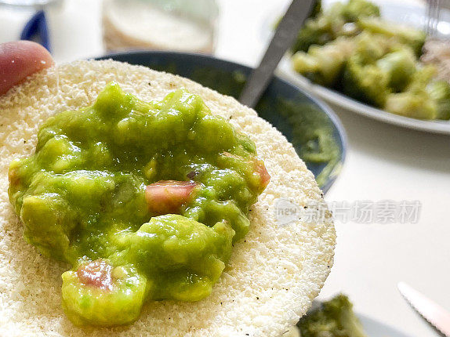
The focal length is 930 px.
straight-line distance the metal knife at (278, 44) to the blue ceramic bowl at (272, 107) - 37 mm
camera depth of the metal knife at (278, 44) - 544 mm
